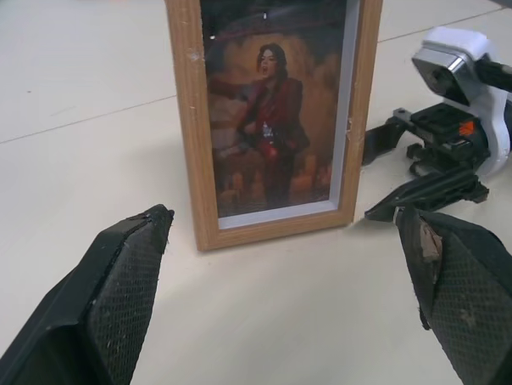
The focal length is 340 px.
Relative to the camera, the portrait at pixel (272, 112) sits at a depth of 8.0 inches.
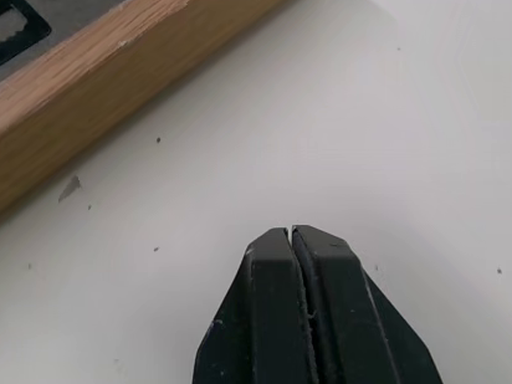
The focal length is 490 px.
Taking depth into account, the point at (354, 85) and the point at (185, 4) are 2.0 inches apart.
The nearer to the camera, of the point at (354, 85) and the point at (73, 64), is the point at (73, 64).
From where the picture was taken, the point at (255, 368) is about 2.4 inches away.
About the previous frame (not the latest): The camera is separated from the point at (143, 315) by 3.2 inches.
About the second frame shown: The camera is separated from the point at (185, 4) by 4.2 inches.
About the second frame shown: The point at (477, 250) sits 4.5 inches from the camera.
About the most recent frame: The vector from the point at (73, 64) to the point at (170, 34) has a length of 0.9 inches.
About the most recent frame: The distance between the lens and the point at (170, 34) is 4.3 inches.
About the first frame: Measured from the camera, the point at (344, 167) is 8.9 inches away.
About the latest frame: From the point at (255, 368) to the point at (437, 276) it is 2.5 inches.
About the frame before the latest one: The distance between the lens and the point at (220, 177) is 8.3 inches.
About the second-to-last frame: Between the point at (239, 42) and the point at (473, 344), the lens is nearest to the point at (473, 344).
